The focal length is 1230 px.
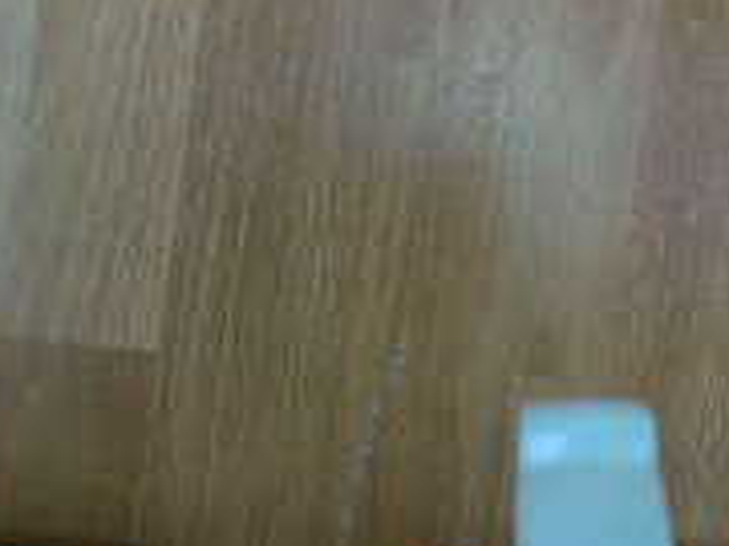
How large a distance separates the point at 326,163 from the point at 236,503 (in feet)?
0.207

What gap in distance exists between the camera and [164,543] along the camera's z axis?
0.226m

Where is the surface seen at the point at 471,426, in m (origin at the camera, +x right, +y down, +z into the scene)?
(0.020, 0.028, 0.227)

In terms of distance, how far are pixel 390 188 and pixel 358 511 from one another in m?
0.059

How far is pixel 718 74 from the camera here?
225 mm

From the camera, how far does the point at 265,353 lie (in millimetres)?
225

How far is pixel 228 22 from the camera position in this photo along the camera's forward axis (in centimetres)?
22.2

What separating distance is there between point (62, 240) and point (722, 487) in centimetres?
12.9

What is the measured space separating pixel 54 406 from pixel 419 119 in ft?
0.268

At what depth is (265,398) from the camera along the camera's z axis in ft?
0.740

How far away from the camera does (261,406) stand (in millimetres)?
226

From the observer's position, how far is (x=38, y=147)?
22.2 centimetres

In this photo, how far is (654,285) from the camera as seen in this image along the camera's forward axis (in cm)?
22.7

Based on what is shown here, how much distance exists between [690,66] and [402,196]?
0.059 metres

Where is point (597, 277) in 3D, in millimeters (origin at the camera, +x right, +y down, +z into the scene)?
(43, 1, 227)

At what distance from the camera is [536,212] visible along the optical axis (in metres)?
0.226

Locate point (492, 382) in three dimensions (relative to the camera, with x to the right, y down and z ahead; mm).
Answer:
(23, 20, 227)

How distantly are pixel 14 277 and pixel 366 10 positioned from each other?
7.7 cm
